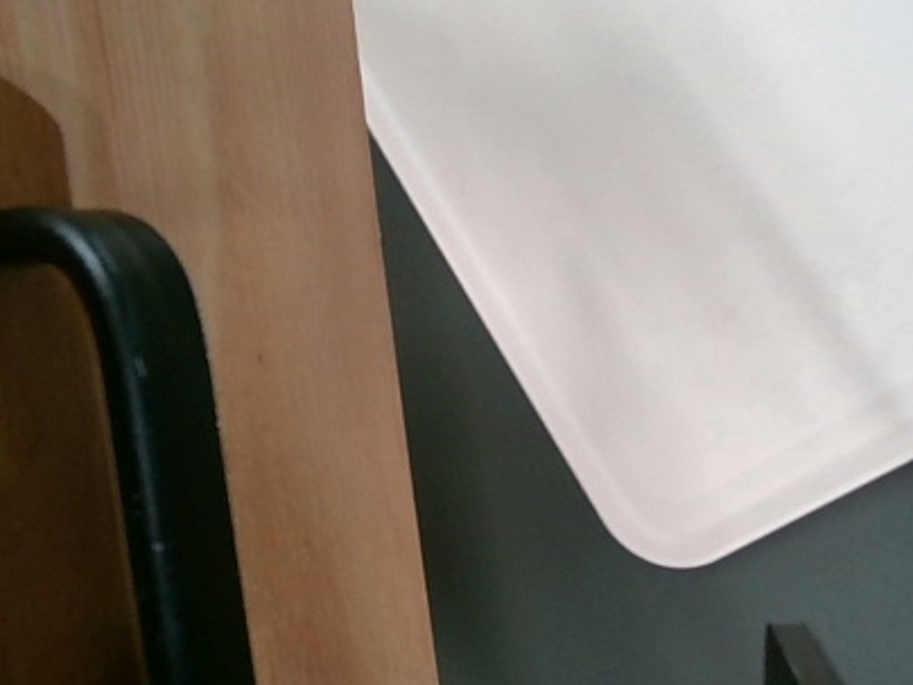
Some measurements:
The gripper's vertical error to the handle located at (161,430), expressed in its own frame, is 0.046 m up.
The side-to-side move that centers the gripper on the handle located at (161,430) is 0.042 m left.
